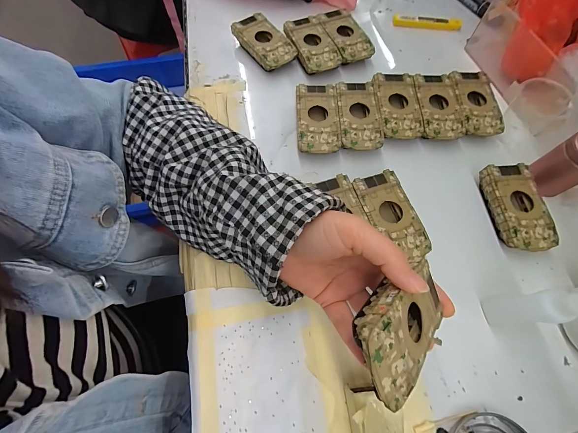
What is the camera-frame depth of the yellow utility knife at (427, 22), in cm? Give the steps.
Edges: (392, 20), (461, 25)
True span parallel to the image plane ~ 10.8 cm
Span in pixels = sqrt((461 - 392)**2 + (25 - 20)**2) = 69 px
Focal length ~ 280 px
Distance = focal length * true span / span in pixels = 280 * 10.8 / 69 = 43.8 cm
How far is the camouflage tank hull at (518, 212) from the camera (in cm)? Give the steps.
Edges: (501, 165), (537, 251)
True span parallel to the image plane ~ 10.1 cm
Span in pixels = sqrt((537 - 501)**2 + (251 - 165)**2) = 93 px
Distance = focal length * true span / span in pixels = 280 * 10.1 / 93 = 30.4 cm
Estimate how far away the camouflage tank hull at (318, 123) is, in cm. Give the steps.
Edges: (317, 85), (319, 153)
True span parallel to the image plane ~ 8.3 cm
Span in pixels = sqrt((319 - 317)**2 + (153 - 85)**2) = 68 px
Distance = focal length * true span / span in pixels = 280 * 8.3 / 68 = 34.2 cm
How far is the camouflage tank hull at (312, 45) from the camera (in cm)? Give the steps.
Edges: (299, 19), (326, 70)
True span parallel to the image plane ~ 8.2 cm
Span in pixels = sqrt((326 - 299)**2 + (70 - 19)**2) = 58 px
Distance = focal length * true span / span in pixels = 280 * 8.2 / 58 = 39.6 cm
